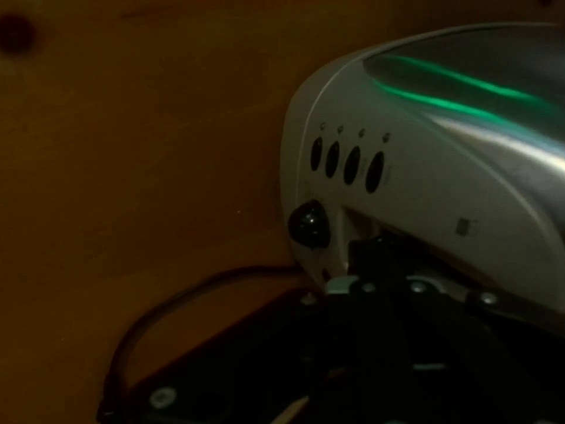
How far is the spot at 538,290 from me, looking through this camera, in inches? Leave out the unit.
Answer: 5
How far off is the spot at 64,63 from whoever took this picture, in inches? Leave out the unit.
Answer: 9
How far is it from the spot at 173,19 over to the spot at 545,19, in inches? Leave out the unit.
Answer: 11
